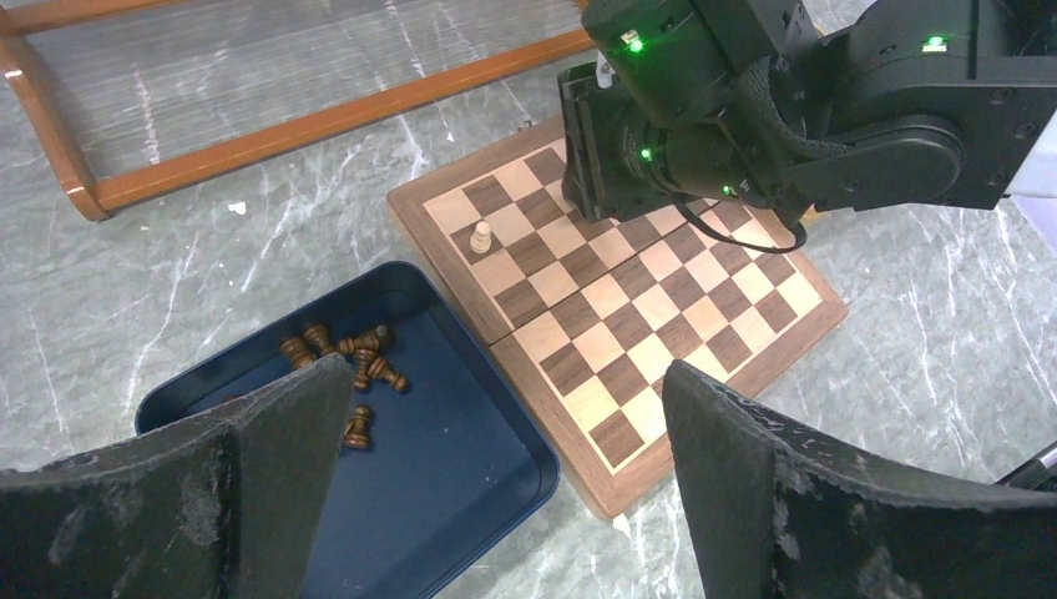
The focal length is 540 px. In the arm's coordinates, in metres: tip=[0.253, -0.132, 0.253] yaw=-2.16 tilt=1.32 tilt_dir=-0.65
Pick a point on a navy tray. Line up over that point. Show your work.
Navy tray: at (436, 481)
Where the gripper would land: (438, 471)
Gap right in the image ≈ 0.000 m
Gap up in the image ≈ -0.005 m
Image right, in the arm's axes = (cos(yaw), sin(yaw)) = (cos(-2.16), sin(-2.16)) = (-0.556, -0.831)
Image up, in the arm's axes = (-sin(yaw), cos(yaw)) = (0.831, -0.556)
Move = gap right * image right + gap up * image up = 0.000 * (-0.556, -0.831) + (-0.005) * (0.831, -0.556) = (-0.004, 0.003) m
Goal = tip + move = (0.253, -0.132) + (-0.004, 0.003) = (0.249, -0.129) m
Length of the move = sqrt((-0.004)^2 + 0.003^2) = 0.005 m
Already lined up (within 0.02 m)? 0.005 < 0.02, so yes
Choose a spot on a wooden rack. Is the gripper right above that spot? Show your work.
Wooden rack: at (249, 137)
Where the gripper would land: (438, 471)
Gap right in the image ≈ -0.163 m
Gap up in the image ≈ 0.237 m
Image right, in the arm's axes = (cos(yaw), sin(yaw)) = (cos(-2.16), sin(-2.16)) = (-0.556, -0.831)
Image up, in the arm's axes = (-sin(yaw), cos(yaw)) = (0.831, -0.556)
Move = gap right * image right + gap up * image up = -0.163 * (-0.556, -0.831) + 0.237 * (0.831, -0.556) = (0.288, 0.004) m
Goal = tip + move = (0.253, -0.132) + (0.288, 0.004) = (0.541, -0.128) m
Length of the move = sqrt(0.288^2 + 0.004^2) = 0.288 m
Lined up (within 0.02 m)? 0.288 >= 0.02, so no
